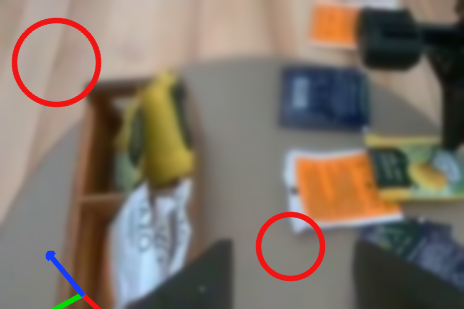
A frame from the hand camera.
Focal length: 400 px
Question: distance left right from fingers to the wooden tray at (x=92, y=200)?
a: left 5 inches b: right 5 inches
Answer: a

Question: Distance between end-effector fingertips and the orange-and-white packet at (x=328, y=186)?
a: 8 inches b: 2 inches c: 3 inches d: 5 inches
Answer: a

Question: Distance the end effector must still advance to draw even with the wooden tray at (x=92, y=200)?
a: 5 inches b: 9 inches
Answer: a

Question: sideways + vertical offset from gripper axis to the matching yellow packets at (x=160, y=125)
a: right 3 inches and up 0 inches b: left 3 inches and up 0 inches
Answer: b

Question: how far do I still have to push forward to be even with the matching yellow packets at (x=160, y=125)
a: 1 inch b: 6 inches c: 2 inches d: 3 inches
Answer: b

